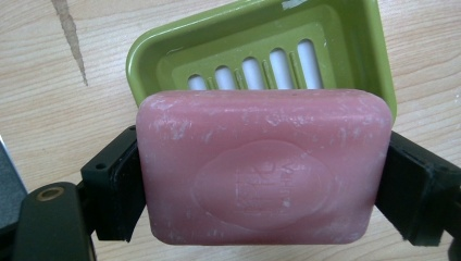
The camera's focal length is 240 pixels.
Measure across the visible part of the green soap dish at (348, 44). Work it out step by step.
Real size: about 12.7 cm
Edges: (133, 45), (388, 60)
Apparent size = sqrt((388 - 133)^2 + (60 - 45)^2) = 255 px
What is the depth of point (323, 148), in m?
0.070
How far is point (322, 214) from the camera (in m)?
0.077
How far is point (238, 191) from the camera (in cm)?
7.5
